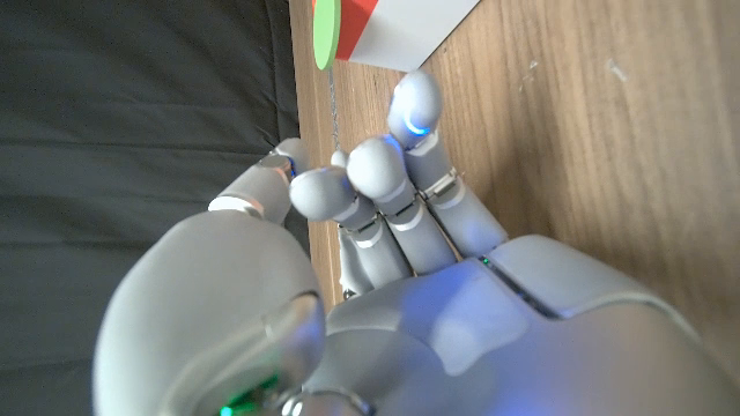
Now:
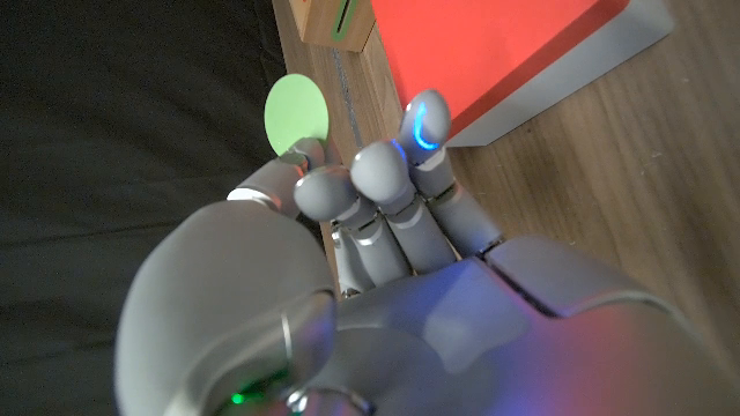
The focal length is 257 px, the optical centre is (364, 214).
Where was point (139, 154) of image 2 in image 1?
[131, 72]
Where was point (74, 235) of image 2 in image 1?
[67, 141]
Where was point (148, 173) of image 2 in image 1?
[139, 93]
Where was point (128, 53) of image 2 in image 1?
out of view
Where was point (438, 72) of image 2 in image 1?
out of view
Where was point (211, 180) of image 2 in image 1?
[199, 110]
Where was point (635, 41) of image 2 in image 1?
out of view
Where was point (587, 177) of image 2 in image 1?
[485, 101]
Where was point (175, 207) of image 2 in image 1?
[162, 130]
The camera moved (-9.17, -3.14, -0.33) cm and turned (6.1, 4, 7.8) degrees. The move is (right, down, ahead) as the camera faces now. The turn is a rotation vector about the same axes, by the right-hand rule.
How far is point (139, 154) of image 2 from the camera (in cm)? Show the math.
Same point in image 1: (131, 72)
Lens distortion: small, but non-square pixels can throw off triangulation
Depth ≈ 52.9 cm
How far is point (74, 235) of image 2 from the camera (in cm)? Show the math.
Same point in image 1: (67, 141)
Lens distortion: small
Corrected for the turn = (67, 141) rotated by (-6.1, -4, -7.8) degrees = (21, 209)
Disparity in x = 21 - 74 = -53 px
Pixels from centre = 21 - 364 = -343 px
Depth = (focal length × move right - pixels from centre × move ahead) / disparity = (257 × (-9.17) - (-343) × (-0.33)) / (-53) = (-2356.69 - 113.19) / (-53) = -2469.88 / (-53) = 46.6 cm
